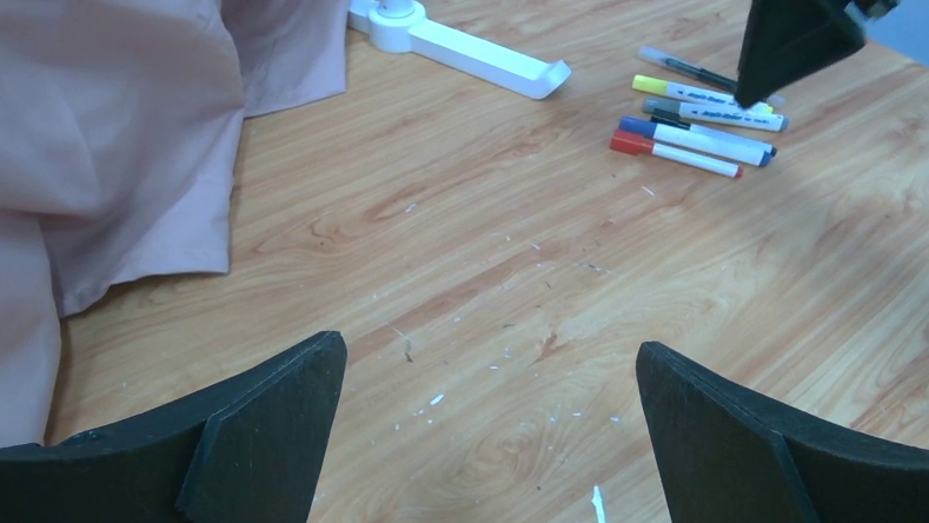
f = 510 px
Looking down the gripper's axis, the fingertips are behind the yellow-capped pen located at x=651, y=85 by 13.9 inches.
Aligning the TCP with the yellow-capped pen located at x=651, y=85 requires a shift to the right.
The red cap located at x=631, y=144 lies at roughly 16.0 inches from the camera.
The lateral shift required before the jaws line up with the red cap located at x=631, y=144 is 4.2 inches to the right.
